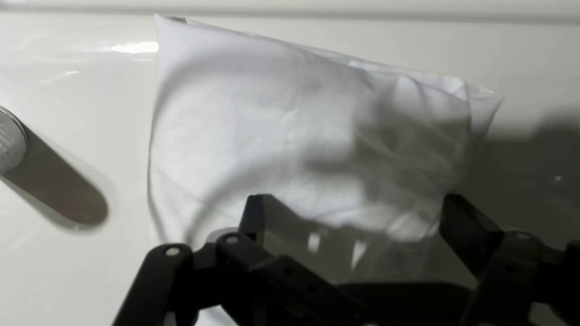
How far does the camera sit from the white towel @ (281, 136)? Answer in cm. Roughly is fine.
16
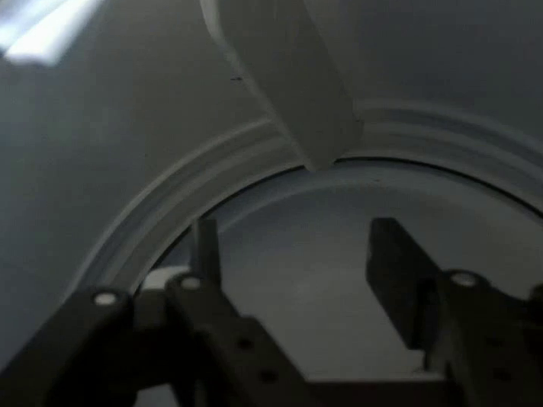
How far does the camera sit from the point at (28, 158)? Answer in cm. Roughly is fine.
55
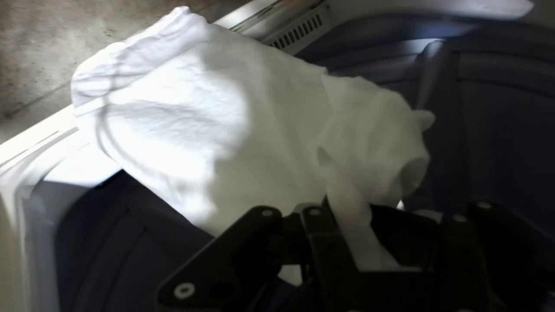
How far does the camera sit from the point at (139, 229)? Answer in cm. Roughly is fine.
53
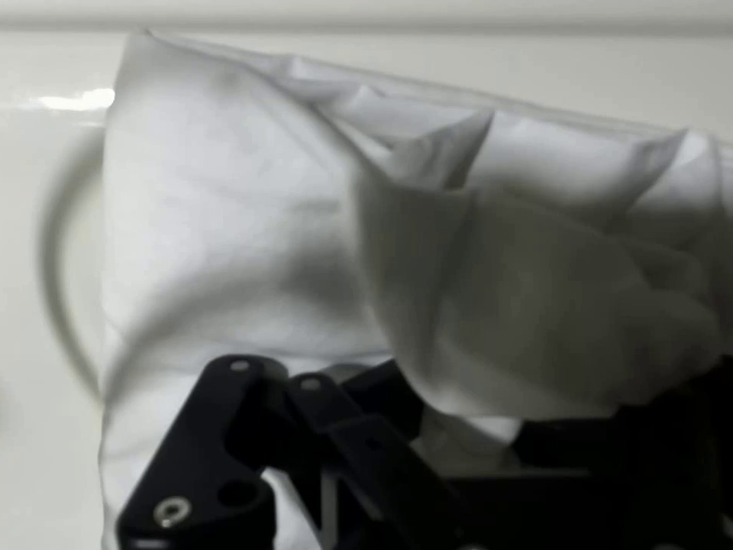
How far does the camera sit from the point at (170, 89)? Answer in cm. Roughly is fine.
14
